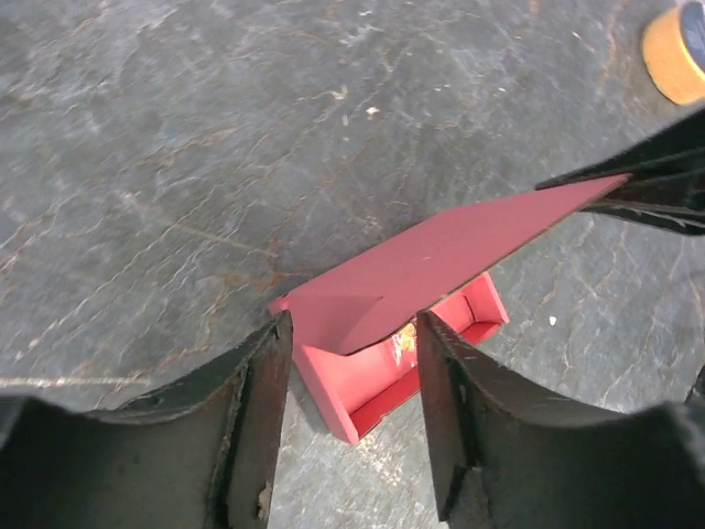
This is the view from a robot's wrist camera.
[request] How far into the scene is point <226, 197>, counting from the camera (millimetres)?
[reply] 235 millimetres.
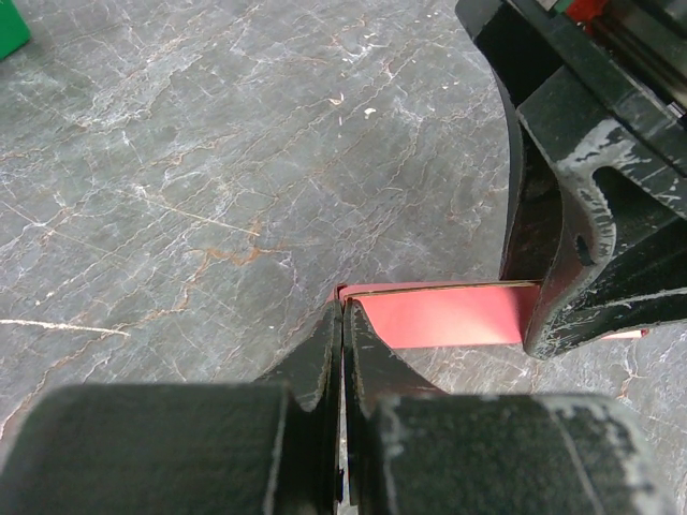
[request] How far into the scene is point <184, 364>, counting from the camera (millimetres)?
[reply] 220 millimetres.
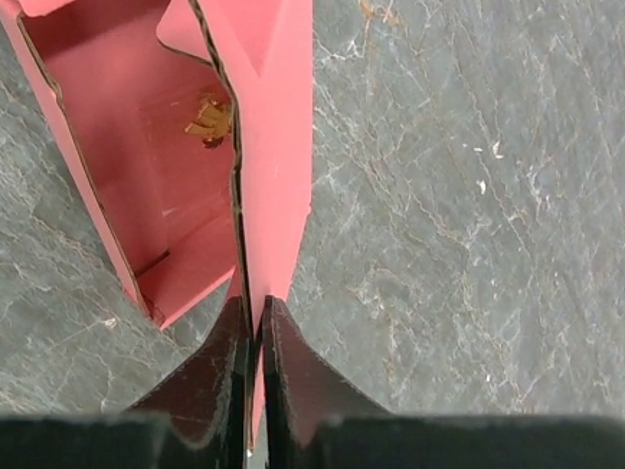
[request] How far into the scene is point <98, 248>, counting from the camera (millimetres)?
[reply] 203 millimetres.
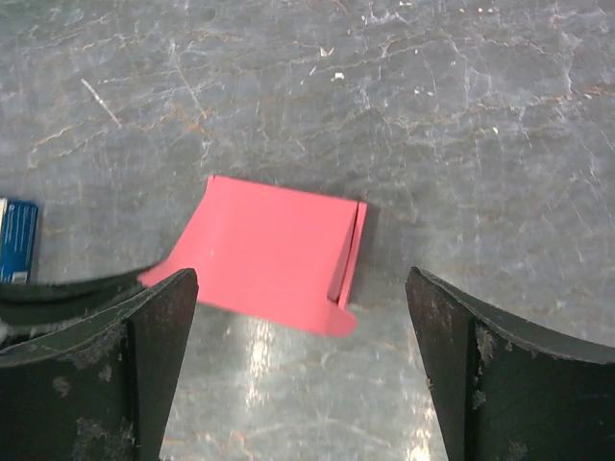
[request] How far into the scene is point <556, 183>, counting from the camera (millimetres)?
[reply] 270 millimetres.
